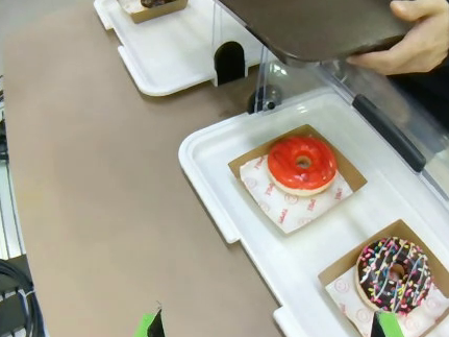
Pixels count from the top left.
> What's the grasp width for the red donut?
Maybe 9.2 cm.
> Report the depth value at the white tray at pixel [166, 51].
The camera is 66.2 cm from the white tray at pixel [166, 51].
